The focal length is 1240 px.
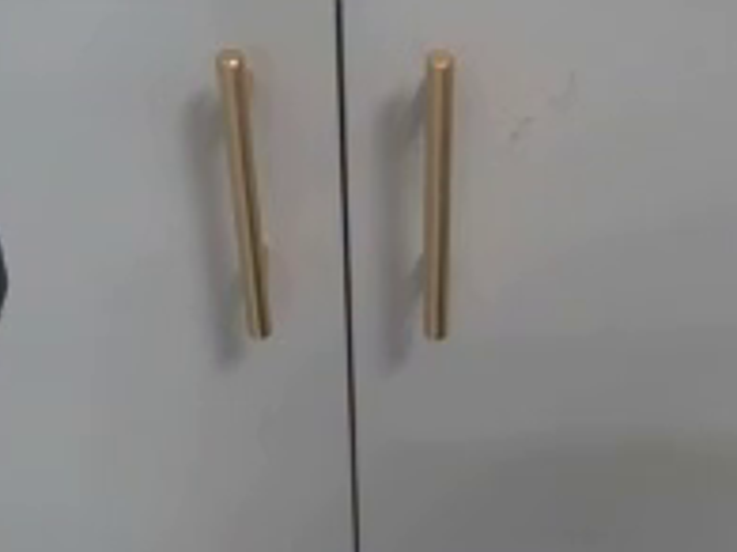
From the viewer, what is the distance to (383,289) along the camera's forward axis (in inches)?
22.96

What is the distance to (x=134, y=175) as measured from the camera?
53.5cm

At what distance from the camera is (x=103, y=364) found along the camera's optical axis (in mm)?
617

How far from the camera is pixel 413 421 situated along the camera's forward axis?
2.129ft

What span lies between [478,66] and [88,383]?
26.7 cm

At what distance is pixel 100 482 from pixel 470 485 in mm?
205

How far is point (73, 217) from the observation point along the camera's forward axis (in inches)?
21.75

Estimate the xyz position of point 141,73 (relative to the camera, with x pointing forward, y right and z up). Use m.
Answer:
(0.500, -0.092, 0.082)

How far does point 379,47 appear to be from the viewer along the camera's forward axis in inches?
19.35

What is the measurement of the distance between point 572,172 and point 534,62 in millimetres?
60

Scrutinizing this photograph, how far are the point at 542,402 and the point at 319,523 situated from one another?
159 mm

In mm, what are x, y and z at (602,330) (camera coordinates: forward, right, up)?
(602, 113, -26)

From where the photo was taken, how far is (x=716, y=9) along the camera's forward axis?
481 mm

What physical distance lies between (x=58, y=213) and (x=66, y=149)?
37 millimetres

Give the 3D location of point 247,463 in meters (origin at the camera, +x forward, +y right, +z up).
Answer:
(0.673, -0.067, -0.101)

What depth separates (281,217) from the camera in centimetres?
55.4

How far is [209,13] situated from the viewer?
1.575 ft
